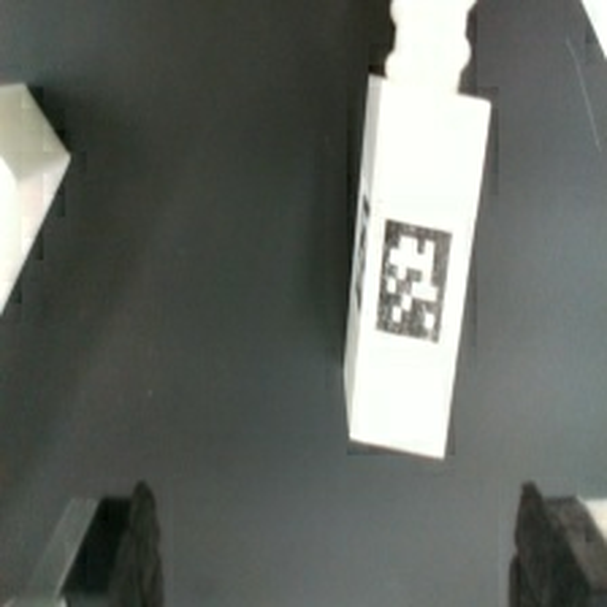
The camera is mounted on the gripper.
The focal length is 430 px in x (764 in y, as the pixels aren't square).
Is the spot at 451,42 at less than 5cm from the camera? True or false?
False

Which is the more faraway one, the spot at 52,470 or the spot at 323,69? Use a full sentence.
Comparing the spot at 52,470 with the spot at 323,69, the object at greater depth is the spot at 52,470.

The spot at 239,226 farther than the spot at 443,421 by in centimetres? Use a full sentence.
Relative to the camera, the spot at 239,226 is deeper than the spot at 443,421 by 2.1cm.

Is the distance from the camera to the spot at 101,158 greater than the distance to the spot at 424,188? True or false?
True

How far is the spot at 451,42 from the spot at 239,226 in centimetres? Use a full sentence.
The distance from the spot at 451,42 to the spot at 239,226 is 7.9cm.

